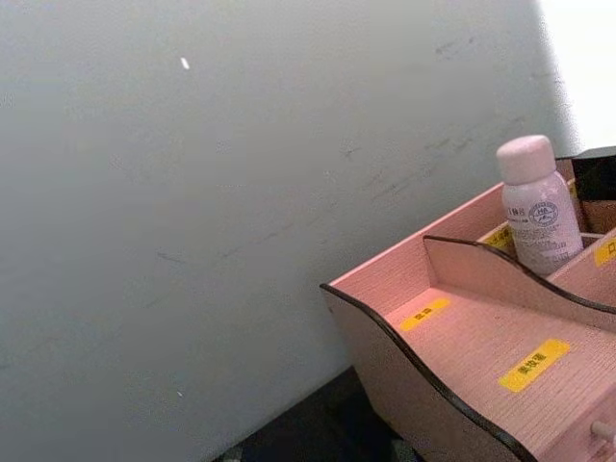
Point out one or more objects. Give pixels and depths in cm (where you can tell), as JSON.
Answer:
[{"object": "white capped bottle", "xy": [535, 207], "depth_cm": 30.6}, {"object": "tiered storage box", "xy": [462, 337]}]

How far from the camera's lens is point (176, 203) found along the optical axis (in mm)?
350

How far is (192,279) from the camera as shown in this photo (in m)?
0.37

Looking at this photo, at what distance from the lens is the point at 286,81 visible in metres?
0.36

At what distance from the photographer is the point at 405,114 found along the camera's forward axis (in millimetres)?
411

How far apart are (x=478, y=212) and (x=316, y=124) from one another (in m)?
0.20

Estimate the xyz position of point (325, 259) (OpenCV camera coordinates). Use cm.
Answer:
(1.8, 3.7, 41.2)

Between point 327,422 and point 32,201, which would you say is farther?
point 327,422

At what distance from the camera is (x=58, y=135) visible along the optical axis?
0.31 metres

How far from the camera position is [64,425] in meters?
0.35

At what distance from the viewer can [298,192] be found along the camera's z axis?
0.39 m

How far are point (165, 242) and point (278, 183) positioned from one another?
12.2 centimetres

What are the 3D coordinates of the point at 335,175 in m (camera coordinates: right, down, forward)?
(0.027, -0.052, 0.397)

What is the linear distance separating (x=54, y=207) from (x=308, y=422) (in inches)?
12.73

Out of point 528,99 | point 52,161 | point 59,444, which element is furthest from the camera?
point 528,99

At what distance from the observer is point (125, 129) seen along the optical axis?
325 mm

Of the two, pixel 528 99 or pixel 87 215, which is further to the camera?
pixel 528 99

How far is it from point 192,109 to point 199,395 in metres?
0.29
